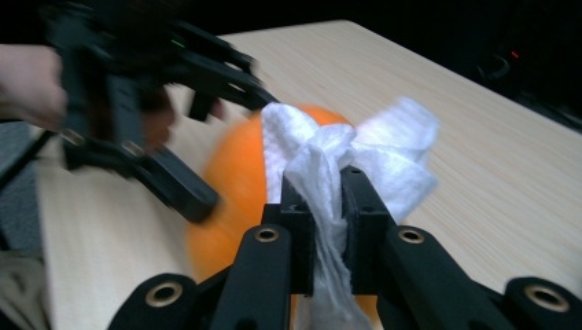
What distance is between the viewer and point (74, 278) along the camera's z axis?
20.2cm

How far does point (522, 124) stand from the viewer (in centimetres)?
41.6

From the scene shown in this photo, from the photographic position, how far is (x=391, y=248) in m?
0.06

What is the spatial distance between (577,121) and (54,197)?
214.4cm

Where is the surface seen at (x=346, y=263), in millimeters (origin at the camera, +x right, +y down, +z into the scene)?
(15, 26, 78)

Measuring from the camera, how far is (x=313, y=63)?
1.613 ft

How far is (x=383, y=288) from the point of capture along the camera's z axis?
0.07 meters

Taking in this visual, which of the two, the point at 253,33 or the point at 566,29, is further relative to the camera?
the point at 566,29

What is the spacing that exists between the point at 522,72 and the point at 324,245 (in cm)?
186.9

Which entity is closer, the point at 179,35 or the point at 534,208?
the point at 179,35

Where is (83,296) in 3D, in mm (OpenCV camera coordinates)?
(-136, 86, 194)

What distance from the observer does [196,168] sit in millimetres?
291

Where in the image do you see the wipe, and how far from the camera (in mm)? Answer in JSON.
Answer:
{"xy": [343, 157], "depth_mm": 89}

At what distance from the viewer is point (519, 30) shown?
151.3cm

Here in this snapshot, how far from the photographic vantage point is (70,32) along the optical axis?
0.15m

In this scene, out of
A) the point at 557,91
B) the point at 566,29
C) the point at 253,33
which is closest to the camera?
the point at 253,33

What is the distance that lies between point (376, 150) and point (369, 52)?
1.689 ft

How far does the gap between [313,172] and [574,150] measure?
1.527 feet

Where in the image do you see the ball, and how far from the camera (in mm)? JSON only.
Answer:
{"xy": [236, 180], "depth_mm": 117}
